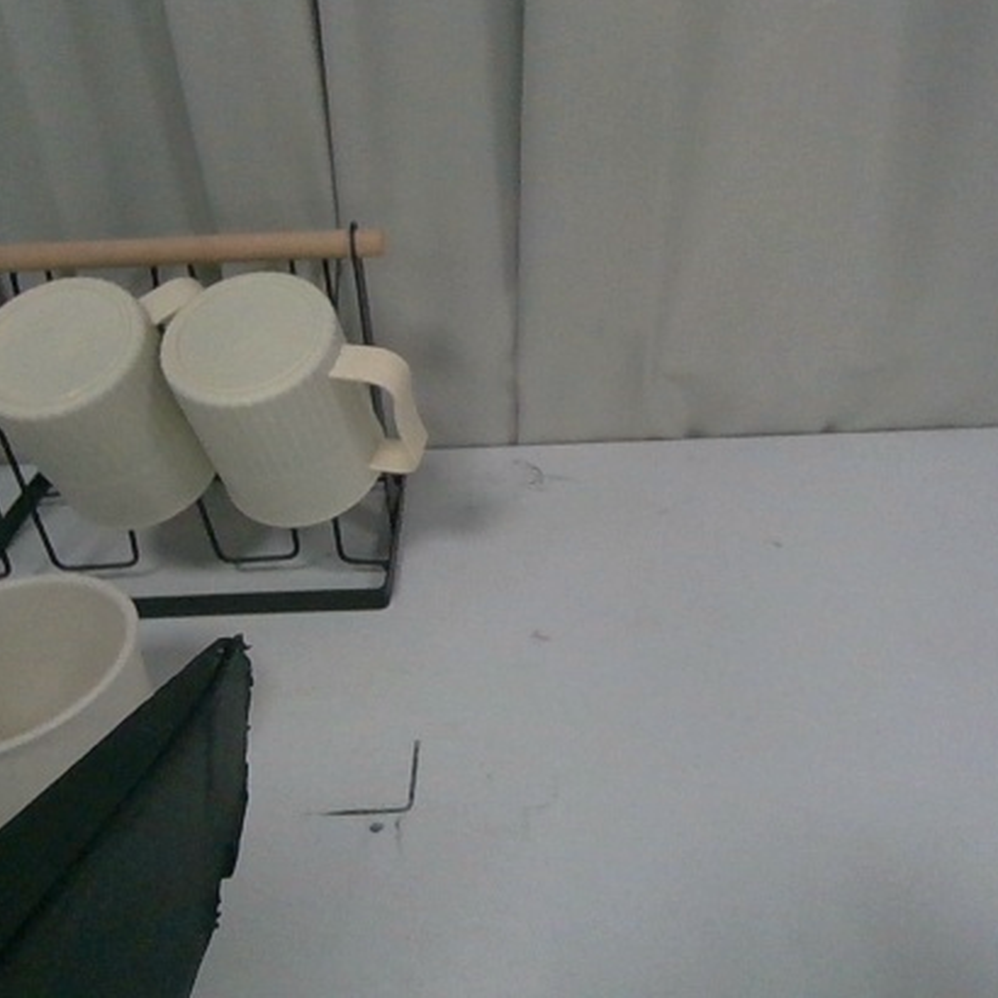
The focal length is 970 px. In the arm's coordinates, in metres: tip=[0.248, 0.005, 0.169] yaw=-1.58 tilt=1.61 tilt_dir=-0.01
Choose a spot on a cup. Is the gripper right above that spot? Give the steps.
Cup: pixel (268, 383)
Spot straight below the gripper: below the picture
Gap right in the picture ≈ -0.116 m
Gap up in the picture ≈ 0.274 m
Picture right, in the arm's axes = (cos(yaw), sin(yaw)) = (cos(-1.58), sin(-1.58)) = (-0.009, -1.000)
Picture up, in the arm's axes = (-sin(yaw), cos(yaw)) = (1.000, -0.009)
Move = gap right · picture right + gap up · picture up = -0.116 · (-0.009, -1.000) + 0.274 · (1.000, -0.009) = (0.275, 0.114) m
Goal = tip + move = (0.248, 0.005) + (0.275, 0.114) = (0.523, 0.119) m
Length of the move = √(0.275² + 0.114²) = 0.298 m
Lined up (within 0.02 m)? 0.298 ≥ 0.02, so no
